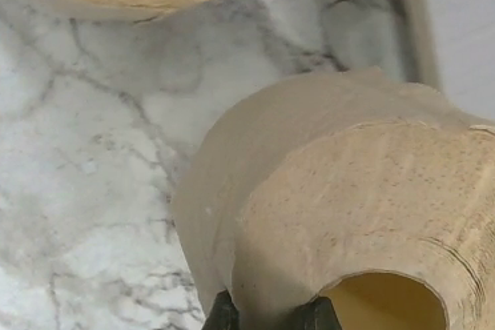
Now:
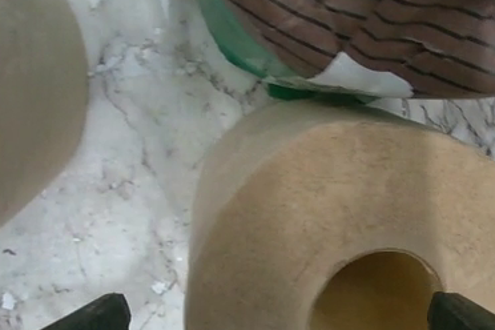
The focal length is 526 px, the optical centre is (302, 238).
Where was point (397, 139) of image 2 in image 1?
moved
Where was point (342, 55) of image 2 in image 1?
out of view
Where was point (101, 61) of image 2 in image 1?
out of view
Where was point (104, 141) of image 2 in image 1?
out of view
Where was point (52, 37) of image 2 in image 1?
out of view
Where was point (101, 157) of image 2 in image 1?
out of view
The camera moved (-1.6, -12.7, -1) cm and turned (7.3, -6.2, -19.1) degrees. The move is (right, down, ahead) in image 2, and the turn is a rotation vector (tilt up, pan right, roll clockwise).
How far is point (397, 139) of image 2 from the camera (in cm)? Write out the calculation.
Match in image 1: it moved, so can't triangulate
Depth ≈ 13.4 cm
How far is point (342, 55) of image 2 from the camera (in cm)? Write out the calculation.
Match in image 1: out of view, so can't triangulate
Depth ≈ 11.0 cm
